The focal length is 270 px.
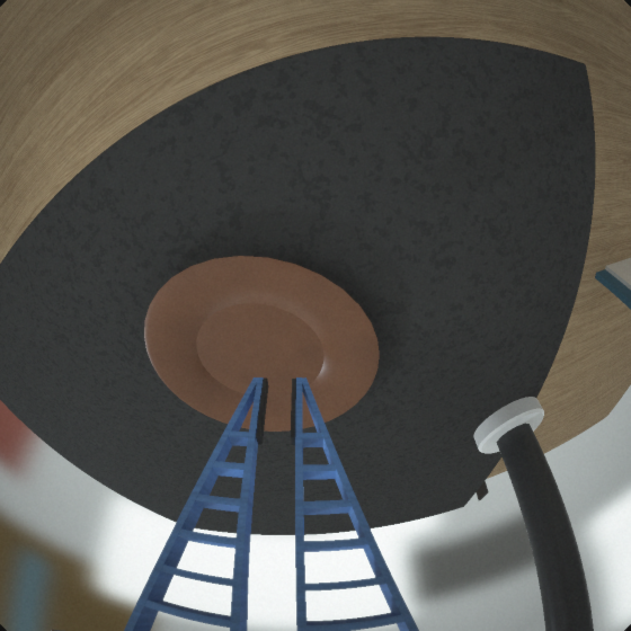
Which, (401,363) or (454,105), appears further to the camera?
(401,363)

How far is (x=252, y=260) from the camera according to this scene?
0.12 metres

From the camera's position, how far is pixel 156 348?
0.15 m

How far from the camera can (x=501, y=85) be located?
0.254 ft

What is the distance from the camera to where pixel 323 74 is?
3.30 inches

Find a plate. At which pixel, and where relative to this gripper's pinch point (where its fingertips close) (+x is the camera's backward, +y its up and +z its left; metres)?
[259, 336], offset (-0.051, 0.015, 0.019)

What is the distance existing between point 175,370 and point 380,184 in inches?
6.55

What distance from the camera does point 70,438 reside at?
0.975ft

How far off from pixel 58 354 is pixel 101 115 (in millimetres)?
1181

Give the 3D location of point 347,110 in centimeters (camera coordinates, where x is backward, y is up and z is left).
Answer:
(-9.4, 8.7, -1.4)

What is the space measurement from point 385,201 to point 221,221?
79 mm

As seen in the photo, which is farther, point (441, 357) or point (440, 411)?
point (440, 411)

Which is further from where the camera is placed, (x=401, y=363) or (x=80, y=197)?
(x=401, y=363)

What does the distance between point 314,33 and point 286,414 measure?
1115 mm

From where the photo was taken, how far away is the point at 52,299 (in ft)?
0.47

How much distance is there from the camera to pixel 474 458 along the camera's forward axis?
30.8cm

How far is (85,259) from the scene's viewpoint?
0.419ft

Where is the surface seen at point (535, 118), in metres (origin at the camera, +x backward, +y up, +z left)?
(-0.084, 0.104, -0.116)
